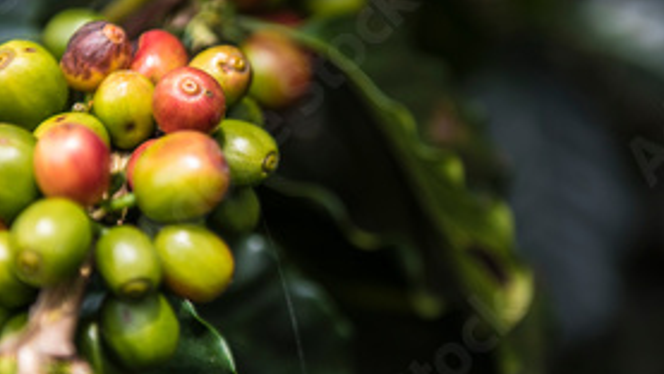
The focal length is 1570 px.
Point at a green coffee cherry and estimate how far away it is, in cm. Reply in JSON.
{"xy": [180, 176], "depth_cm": 24.6}
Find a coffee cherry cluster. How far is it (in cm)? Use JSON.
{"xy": [106, 204], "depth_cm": 25.6}
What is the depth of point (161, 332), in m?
0.24
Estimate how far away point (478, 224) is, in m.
0.32
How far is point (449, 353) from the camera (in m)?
0.37
